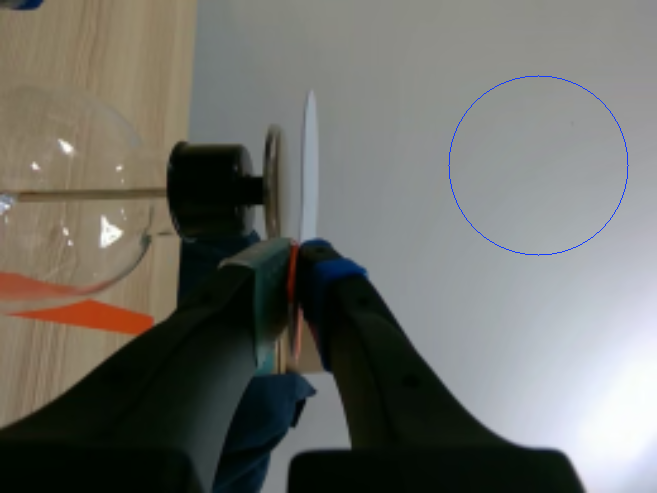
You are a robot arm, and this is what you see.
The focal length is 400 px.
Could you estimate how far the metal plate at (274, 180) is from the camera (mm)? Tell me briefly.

That's 136 mm.

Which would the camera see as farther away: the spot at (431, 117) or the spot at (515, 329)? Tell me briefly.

The spot at (515, 329), I'd say.

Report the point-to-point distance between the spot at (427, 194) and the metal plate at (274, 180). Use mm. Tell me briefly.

Somewhere around 772 mm.

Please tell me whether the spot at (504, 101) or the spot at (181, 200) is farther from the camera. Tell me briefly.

The spot at (504, 101).

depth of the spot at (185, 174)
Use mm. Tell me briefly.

Close to 141 mm.

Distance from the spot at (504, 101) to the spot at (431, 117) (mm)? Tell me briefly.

They're about 149 mm apart.

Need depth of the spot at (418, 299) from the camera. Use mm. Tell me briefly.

It's roughly 993 mm from the lens.

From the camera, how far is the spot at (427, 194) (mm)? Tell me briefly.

Its depth is about 871 mm.

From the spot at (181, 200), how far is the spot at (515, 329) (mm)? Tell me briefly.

Straight line: 1097 mm.

